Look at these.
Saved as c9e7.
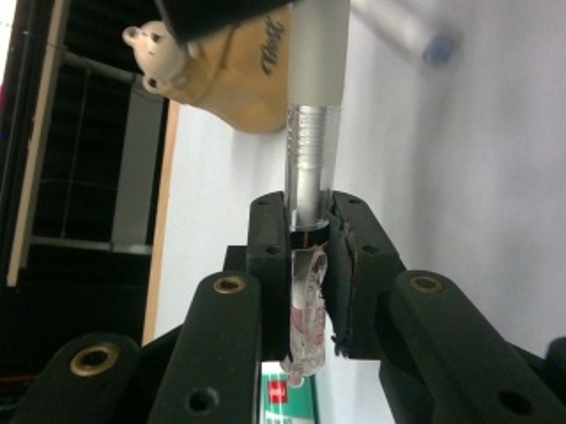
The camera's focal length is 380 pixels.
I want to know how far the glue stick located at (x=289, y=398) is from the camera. Maybe 18.3 centimetres.
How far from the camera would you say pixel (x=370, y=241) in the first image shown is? 8.3 centimetres from the camera.
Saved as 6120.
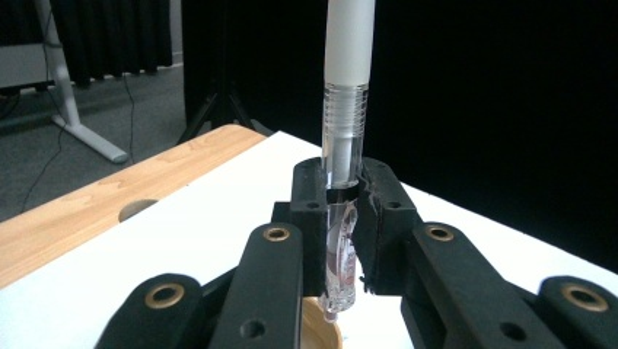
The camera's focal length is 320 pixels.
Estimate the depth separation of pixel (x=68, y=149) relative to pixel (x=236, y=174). Just about 96.8 centimetres.
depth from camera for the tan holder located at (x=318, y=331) I'd estimate 18.0 centimetres.
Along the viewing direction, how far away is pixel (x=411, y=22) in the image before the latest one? That's 16.7 centimetres.
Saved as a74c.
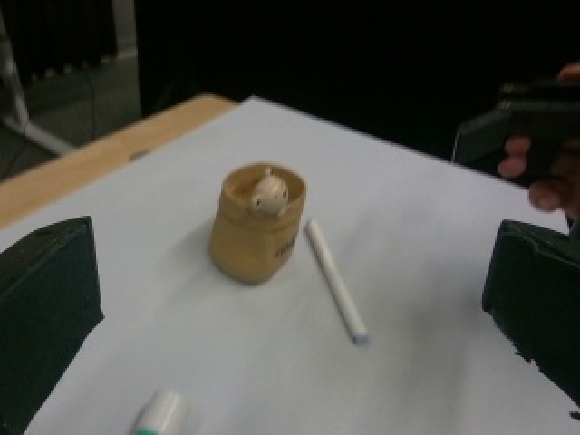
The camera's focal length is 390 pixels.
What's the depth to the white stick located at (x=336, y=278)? 35.4 centimetres.
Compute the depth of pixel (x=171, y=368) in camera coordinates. About 26.8 centimetres.
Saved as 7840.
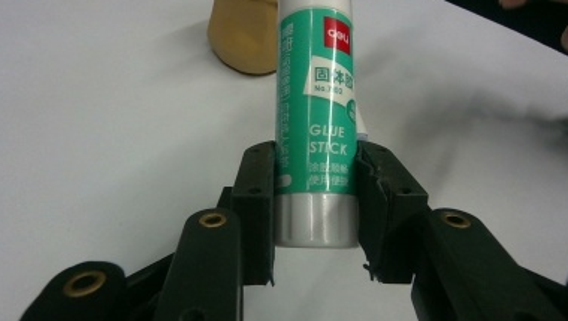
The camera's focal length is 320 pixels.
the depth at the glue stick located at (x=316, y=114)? Depth: 8.2 centimetres.
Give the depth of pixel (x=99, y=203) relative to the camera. That's 16.4 centimetres.
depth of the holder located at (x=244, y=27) Around 23.4 centimetres.
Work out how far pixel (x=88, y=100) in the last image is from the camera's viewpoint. Around 20.8 centimetres.
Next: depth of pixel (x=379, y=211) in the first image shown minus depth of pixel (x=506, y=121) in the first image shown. The gap is 4.0 centimetres.
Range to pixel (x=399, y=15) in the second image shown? That's 72.2 centimetres.
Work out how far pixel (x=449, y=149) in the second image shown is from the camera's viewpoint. It's roughly 74.6 centimetres from the lens.
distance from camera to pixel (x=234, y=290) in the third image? The depth is 33.5 centimetres.
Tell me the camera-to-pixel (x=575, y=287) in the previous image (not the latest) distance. About 7.2 centimetres.
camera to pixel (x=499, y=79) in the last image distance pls 34.7 centimetres from the camera.
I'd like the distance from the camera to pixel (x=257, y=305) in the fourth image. It's 14.8 centimetres away.
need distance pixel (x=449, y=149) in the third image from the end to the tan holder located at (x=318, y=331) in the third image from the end I'd say 67.3 centimetres.
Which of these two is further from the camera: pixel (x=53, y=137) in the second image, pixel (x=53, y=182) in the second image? Looks like pixel (x=53, y=137) in the second image.
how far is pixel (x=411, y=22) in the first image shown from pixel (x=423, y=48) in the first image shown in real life It comes to 1.7 centimetres.
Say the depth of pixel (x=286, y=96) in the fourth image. Depth: 8.7 centimetres.
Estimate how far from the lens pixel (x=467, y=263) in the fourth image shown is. The camera is 5.1 centimetres from pixel (x=467, y=263) in the fourth image shown.
